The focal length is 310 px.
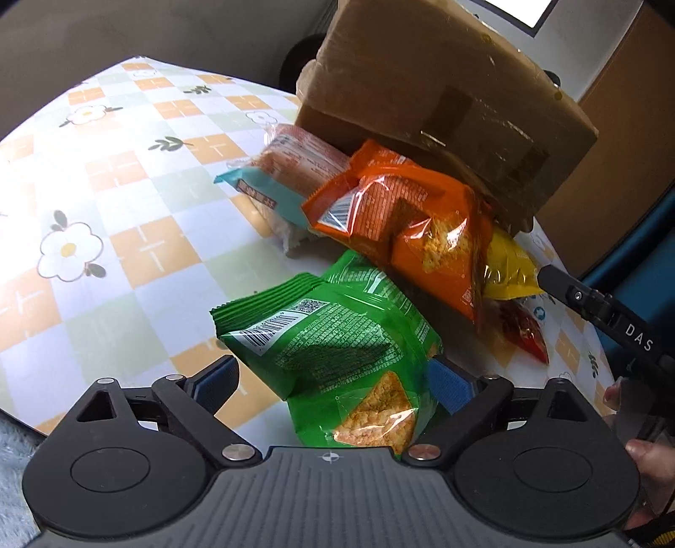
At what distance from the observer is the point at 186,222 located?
0.682ft

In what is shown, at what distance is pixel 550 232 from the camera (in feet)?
2.000

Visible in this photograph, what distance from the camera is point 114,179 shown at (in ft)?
0.661

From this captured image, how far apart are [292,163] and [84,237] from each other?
0.155 m

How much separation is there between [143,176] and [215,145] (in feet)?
0.277

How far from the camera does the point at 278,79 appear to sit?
1.139 metres

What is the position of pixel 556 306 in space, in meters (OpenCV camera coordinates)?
(0.329, 0.033, 0.383)

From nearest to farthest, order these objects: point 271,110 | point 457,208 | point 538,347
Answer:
point 457,208 < point 538,347 < point 271,110

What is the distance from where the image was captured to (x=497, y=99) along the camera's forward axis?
190 mm

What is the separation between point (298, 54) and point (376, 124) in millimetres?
1064

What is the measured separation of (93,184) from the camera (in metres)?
0.191

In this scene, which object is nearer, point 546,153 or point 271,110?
point 546,153

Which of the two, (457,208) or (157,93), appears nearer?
(457,208)

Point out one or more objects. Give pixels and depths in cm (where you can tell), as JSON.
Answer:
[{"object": "red packet", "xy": [524, 334], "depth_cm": 27.7}, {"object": "flower-check tablecloth", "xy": [106, 189], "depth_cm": 19.3}, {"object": "orange bag", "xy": [403, 218], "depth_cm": 17.4}, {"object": "teal-and-pink pack", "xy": [286, 176], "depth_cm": 19.1}, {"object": "yellow bag", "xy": [506, 269], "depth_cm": 22.3}, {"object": "green chip bag", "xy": [337, 338]}]

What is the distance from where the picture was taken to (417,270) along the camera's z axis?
17.1 cm

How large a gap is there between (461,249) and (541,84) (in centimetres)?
17.1

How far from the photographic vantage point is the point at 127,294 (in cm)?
16.2

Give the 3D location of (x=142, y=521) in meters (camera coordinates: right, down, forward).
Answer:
(-0.033, 0.041, 0.035)
